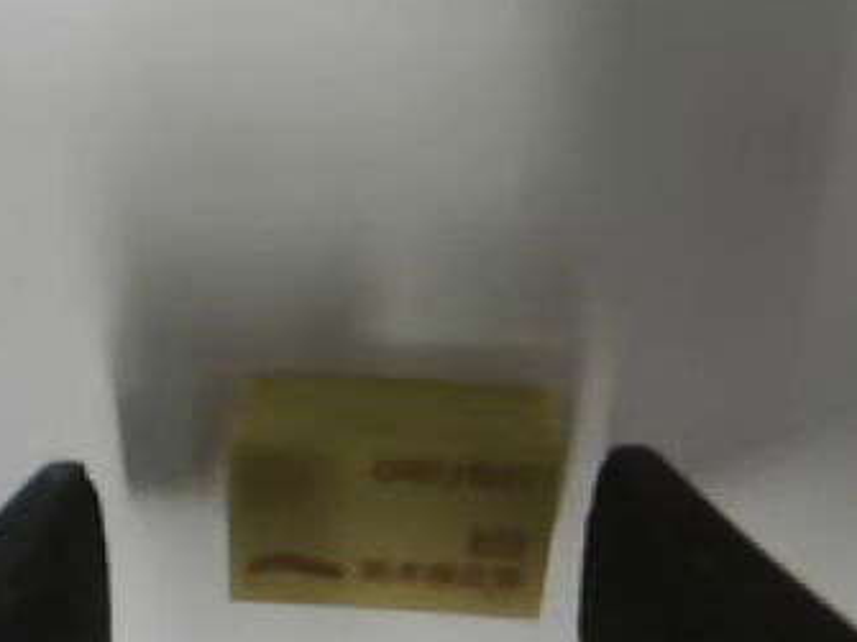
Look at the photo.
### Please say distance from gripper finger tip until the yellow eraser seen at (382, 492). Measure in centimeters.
Around 0.9 centimeters

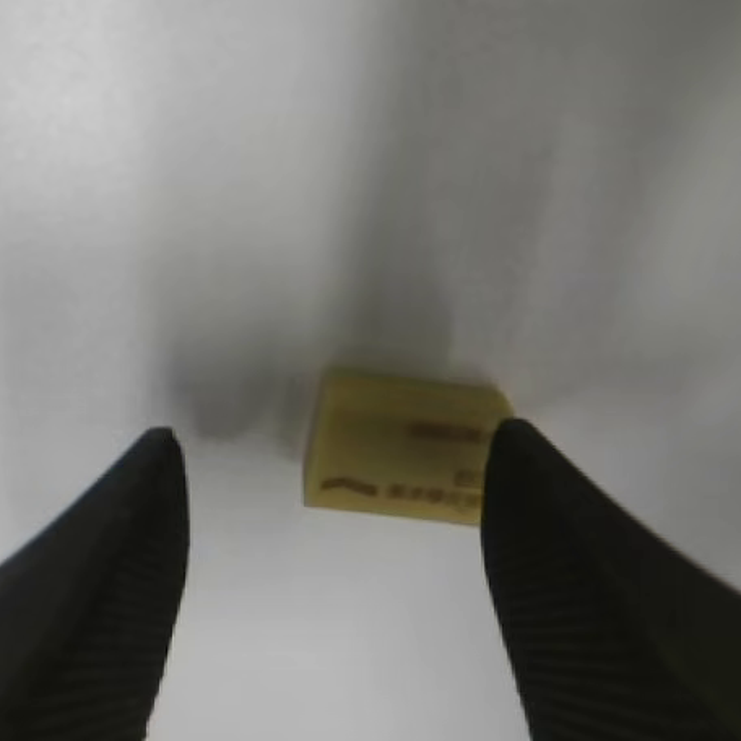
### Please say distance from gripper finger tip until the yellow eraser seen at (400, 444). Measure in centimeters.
Around 1.2 centimeters

